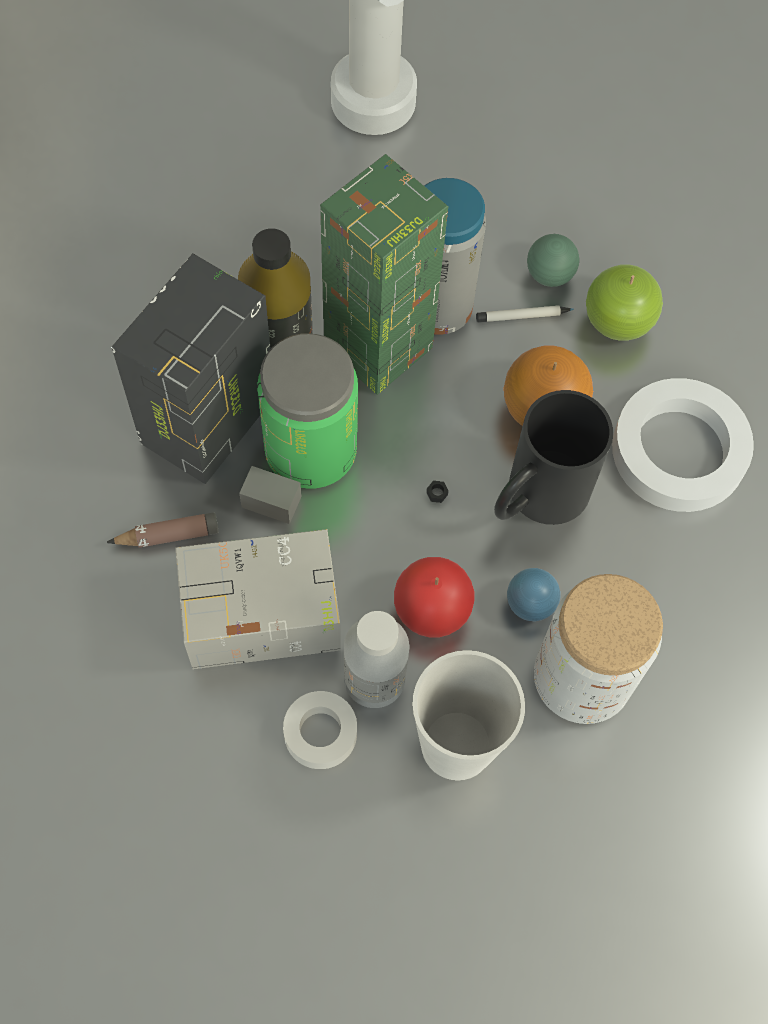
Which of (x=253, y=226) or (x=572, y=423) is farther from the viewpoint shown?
(x=253, y=226)

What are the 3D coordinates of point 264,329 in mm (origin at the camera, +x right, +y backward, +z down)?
(-94, -1090, -144)

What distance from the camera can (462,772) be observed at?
1.023m

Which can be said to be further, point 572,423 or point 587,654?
point 572,423

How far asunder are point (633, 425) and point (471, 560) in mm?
182

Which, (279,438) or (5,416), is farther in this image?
(5,416)

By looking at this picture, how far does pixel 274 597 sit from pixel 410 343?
26.5 centimetres

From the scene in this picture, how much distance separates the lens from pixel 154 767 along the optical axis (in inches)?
41.94

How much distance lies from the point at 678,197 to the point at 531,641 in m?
0.468

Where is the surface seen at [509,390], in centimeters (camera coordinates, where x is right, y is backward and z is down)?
(10.5, -115.5, -10.2)

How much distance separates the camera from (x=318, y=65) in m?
1.352

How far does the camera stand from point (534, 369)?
1.141 metres

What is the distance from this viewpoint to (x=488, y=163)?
1.309 meters

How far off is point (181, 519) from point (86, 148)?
406 mm

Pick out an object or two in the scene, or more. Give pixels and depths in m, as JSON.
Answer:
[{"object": "bottle", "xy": [375, 660], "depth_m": 1.004}, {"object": "marker", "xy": [169, 531], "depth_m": 1.127}]

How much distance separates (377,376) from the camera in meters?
1.174

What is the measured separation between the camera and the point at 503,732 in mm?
1025

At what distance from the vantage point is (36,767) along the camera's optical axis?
1063 millimetres
